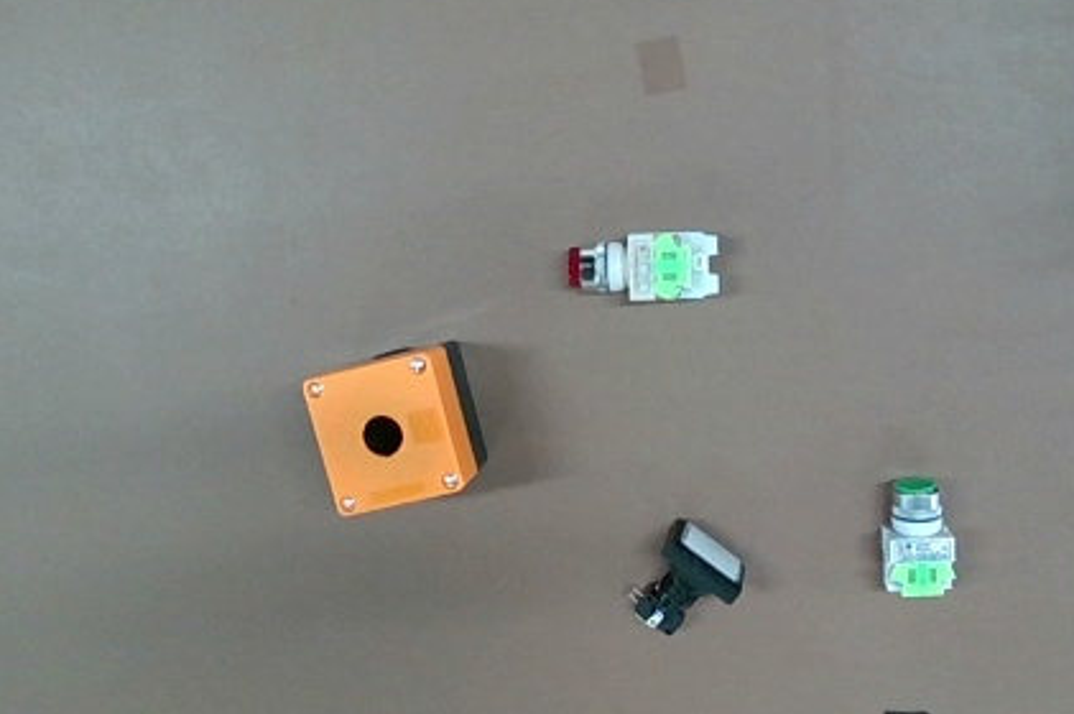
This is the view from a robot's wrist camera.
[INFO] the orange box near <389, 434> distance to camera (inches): 20.9
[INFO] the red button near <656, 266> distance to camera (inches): 21.2
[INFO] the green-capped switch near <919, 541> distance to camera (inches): 21.8
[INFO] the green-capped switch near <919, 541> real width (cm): 4.1
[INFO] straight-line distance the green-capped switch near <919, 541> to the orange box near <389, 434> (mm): 299
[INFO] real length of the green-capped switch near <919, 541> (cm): 6.8
